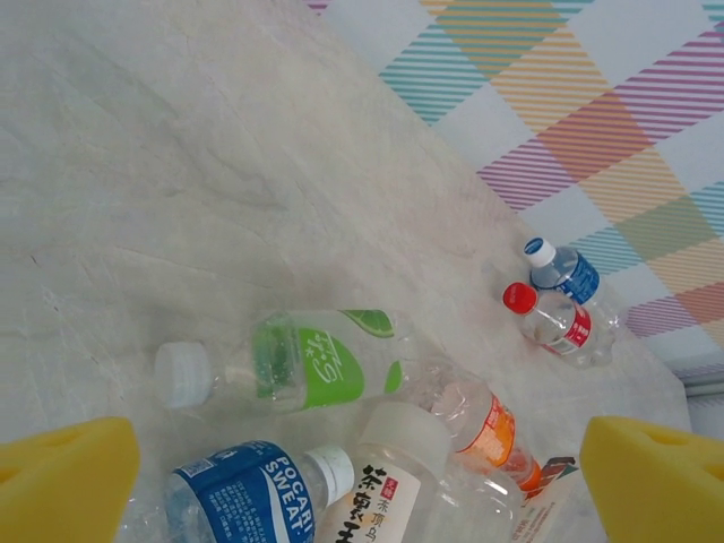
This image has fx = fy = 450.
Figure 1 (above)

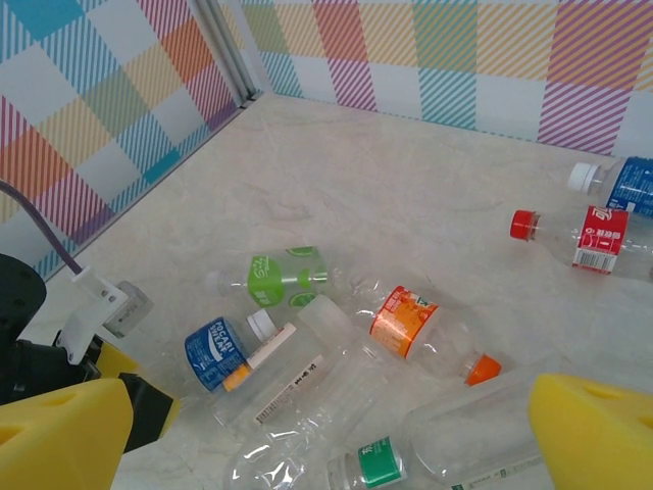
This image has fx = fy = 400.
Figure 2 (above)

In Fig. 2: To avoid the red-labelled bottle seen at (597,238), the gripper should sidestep left.
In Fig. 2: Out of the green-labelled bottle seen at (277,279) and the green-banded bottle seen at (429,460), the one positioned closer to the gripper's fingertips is the green-banded bottle.
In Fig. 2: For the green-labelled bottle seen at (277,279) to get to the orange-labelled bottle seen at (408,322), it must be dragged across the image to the right.
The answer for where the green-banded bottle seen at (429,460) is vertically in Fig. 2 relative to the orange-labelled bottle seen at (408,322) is down.
